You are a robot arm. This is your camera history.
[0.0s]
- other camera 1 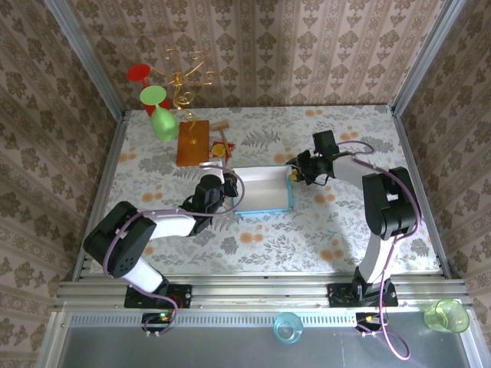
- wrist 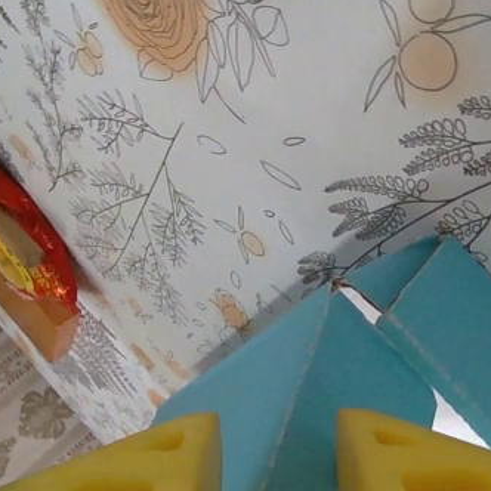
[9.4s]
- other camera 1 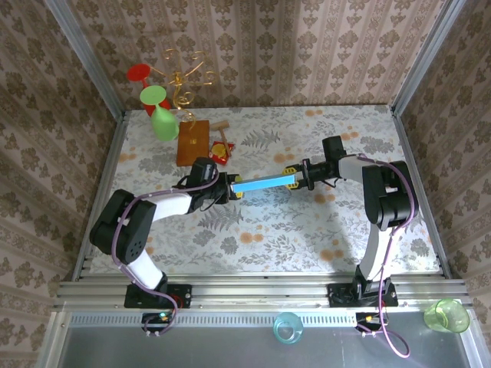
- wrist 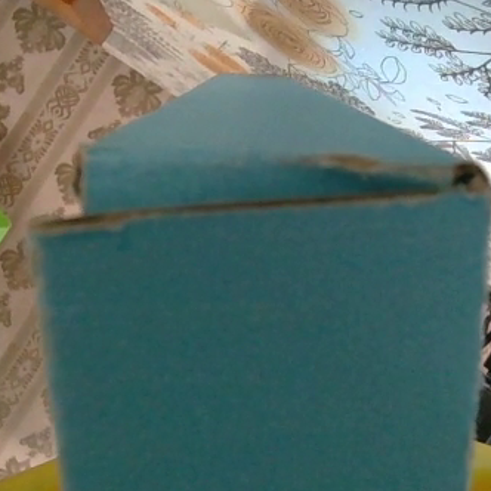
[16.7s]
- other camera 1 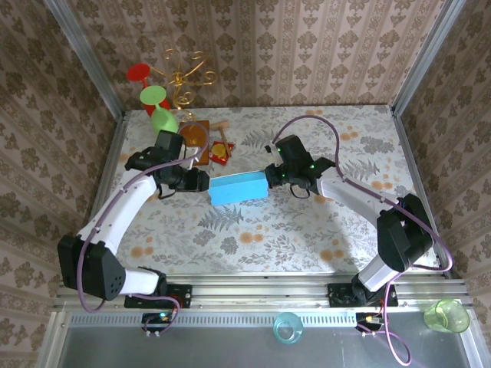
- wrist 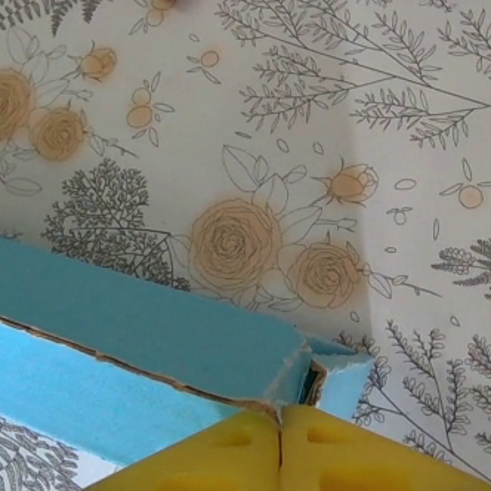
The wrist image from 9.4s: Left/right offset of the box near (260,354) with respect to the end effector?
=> 2 millimetres to the left
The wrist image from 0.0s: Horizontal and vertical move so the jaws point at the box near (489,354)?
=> 40 millimetres to the right, 2 millimetres up
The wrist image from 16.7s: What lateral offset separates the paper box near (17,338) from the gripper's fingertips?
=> 46 millimetres to the left
